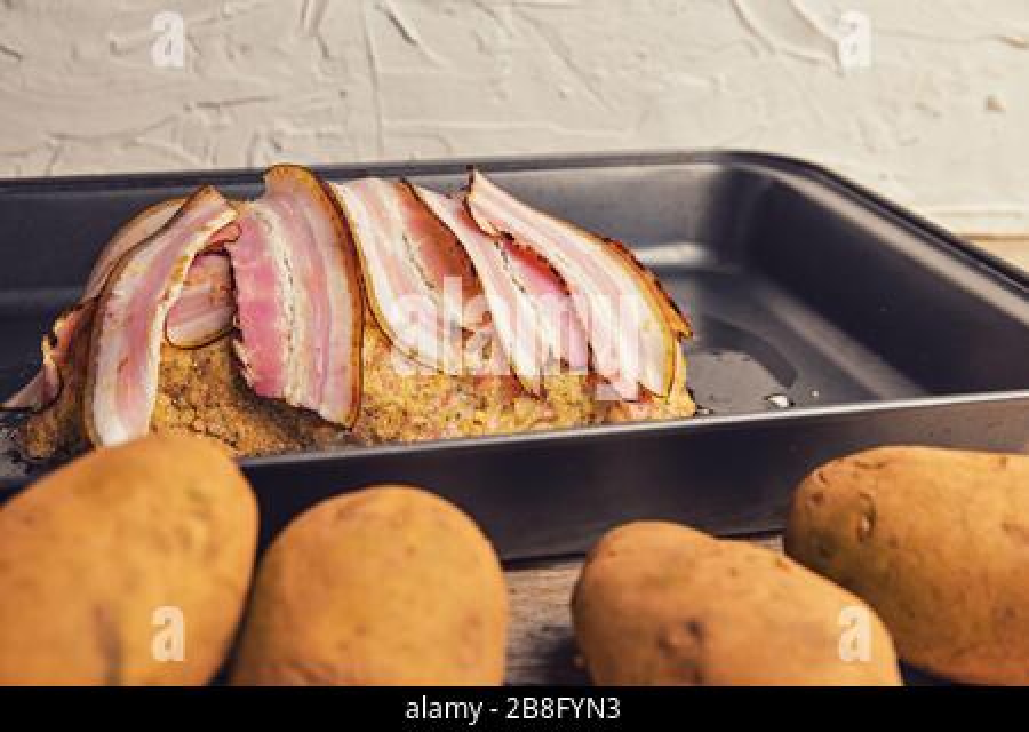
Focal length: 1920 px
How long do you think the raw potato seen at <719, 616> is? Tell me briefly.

The longest side of the raw potato seen at <719, 616> is approximately 0.091 meters.

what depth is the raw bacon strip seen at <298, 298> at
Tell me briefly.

The camera is separated from the raw bacon strip seen at <298, 298> by 0.694 meters.

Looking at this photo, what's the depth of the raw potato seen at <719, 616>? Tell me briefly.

The z-distance from the camera to the raw potato seen at <719, 616> is 0.537 meters.

